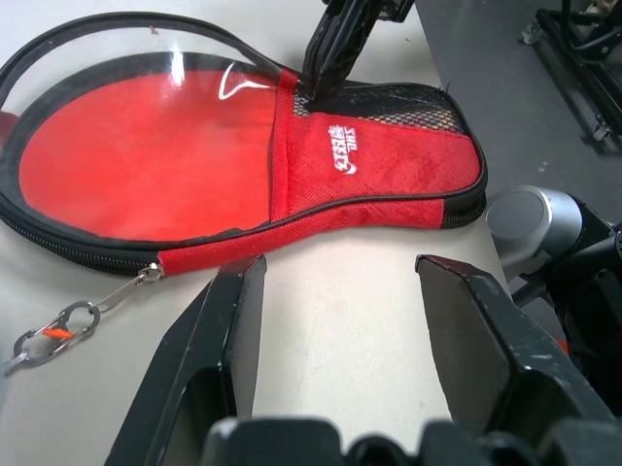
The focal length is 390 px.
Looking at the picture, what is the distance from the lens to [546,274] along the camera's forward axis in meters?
0.381

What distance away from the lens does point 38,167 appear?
0.194m

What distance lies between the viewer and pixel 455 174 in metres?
0.222

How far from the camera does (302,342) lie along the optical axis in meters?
0.170

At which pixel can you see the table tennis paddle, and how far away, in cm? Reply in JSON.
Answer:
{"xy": [136, 169], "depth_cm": 20.3}

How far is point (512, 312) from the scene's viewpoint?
6.9cm

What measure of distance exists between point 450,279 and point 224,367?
51mm

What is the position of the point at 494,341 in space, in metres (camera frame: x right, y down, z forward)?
(0.031, 0.018, 0.064)

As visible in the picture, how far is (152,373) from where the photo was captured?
61mm

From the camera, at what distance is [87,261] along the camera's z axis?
0.556 feet

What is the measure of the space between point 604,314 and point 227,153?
1.004 feet

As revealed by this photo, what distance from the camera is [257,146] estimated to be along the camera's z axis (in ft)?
0.728

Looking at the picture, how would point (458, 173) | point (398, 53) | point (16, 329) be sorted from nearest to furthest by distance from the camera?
point (16, 329) → point (458, 173) → point (398, 53)

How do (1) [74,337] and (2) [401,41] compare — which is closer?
(1) [74,337]

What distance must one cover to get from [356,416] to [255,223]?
9.8 cm

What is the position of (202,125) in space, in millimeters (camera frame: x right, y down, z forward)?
(-64, -65, 228)

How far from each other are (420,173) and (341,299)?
0.293ft

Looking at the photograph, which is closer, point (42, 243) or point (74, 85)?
point (42, 243)
